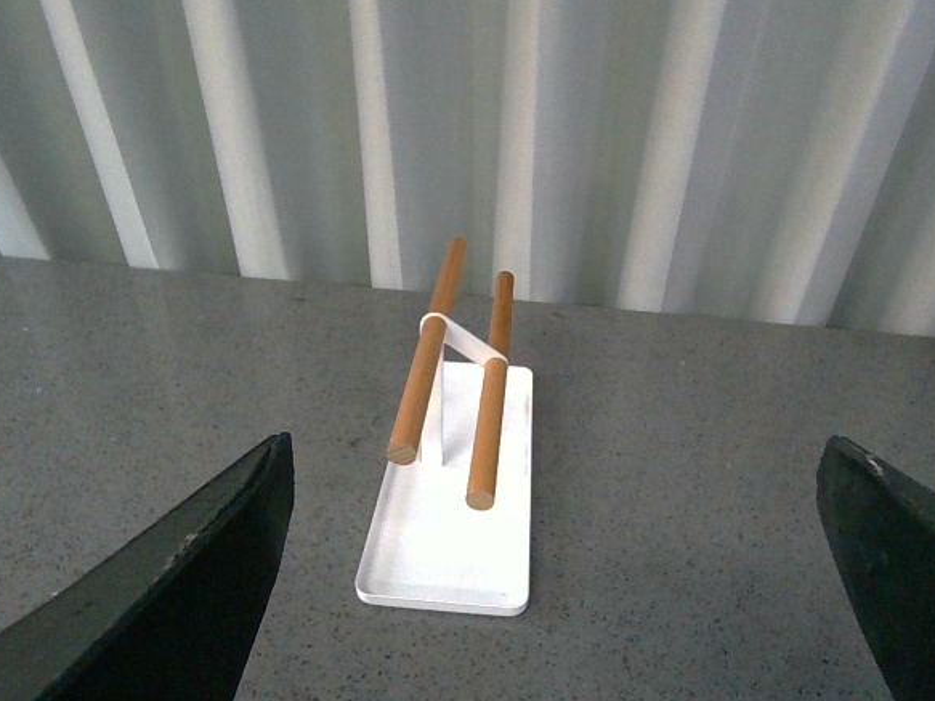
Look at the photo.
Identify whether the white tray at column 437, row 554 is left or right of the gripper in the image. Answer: Left.
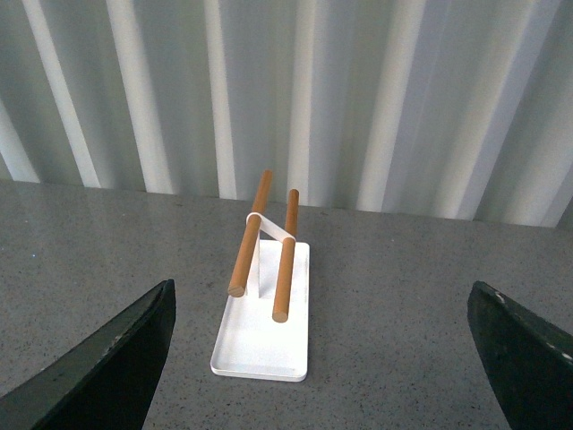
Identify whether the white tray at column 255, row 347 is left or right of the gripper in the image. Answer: Left.
